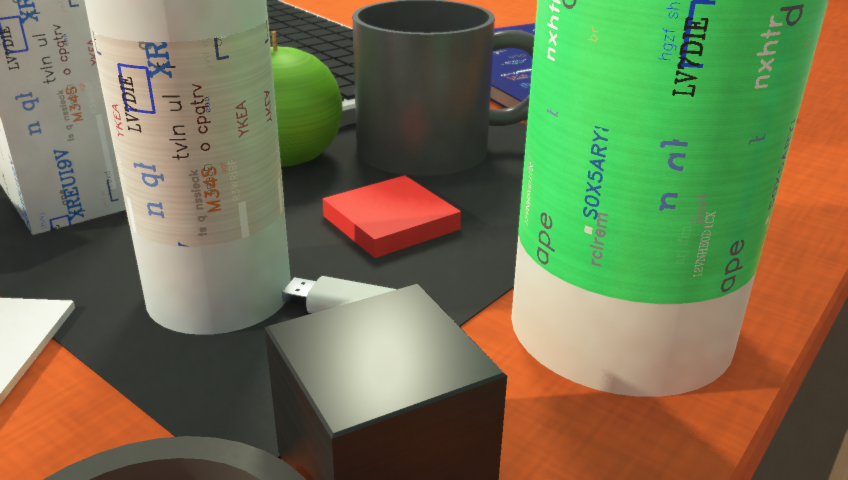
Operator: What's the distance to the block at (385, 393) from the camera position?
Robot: Somewhere near 199 millimetres.
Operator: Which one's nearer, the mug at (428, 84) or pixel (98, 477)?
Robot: pixel (98, 477)
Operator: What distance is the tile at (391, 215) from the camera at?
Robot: 370 millimetres, roughly.
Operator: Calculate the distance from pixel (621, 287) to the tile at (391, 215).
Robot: It's about 142 millimetres.
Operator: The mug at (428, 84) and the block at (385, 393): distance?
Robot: Around 240 millimetres, point to point.
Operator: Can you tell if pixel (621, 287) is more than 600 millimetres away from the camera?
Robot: no
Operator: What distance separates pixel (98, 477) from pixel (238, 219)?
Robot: About 105 millimetres, straight-line.
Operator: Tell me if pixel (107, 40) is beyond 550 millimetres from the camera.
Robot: no
